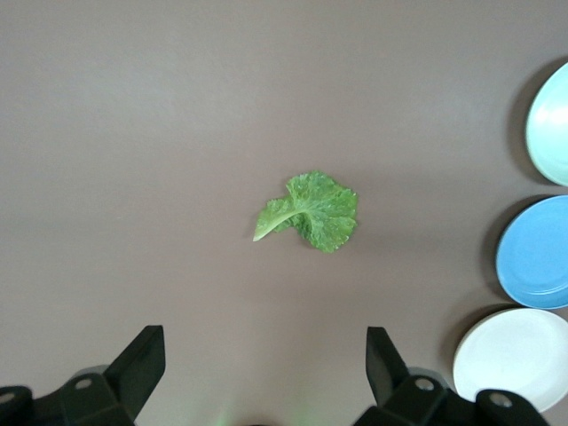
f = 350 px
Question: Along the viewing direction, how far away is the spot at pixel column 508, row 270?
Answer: 57.8cm

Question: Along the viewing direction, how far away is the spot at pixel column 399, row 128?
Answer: 52.8cm

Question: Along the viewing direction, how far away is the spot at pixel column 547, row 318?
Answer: 59.9cm

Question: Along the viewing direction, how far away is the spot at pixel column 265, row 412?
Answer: 64.9cm

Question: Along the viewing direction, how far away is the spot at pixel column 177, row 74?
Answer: 50.0cm

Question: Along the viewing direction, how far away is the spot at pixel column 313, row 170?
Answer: 54.1cm

